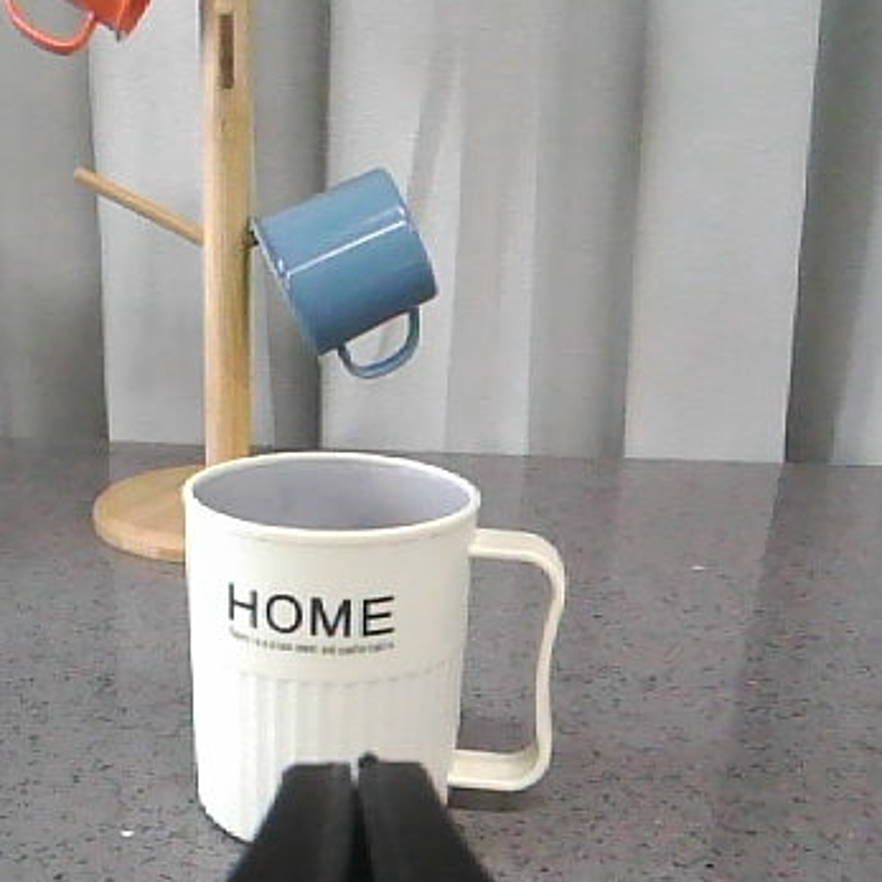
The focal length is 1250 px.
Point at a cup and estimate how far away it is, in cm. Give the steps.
Pixel: (344, 250)
Endpoints: (292, 309), (423, 248)
Span in pixels = √((423 − 292)² + (309 − 248)²) = 145 px
True span ≈ 6.8 cm
Depth = focal length × true span ÷ span in pixels = 1250 × 6.8 ÷ 145 = 58.6 cm
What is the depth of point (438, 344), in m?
0.744
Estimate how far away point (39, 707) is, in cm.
43.3
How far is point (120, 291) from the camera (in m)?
0.759
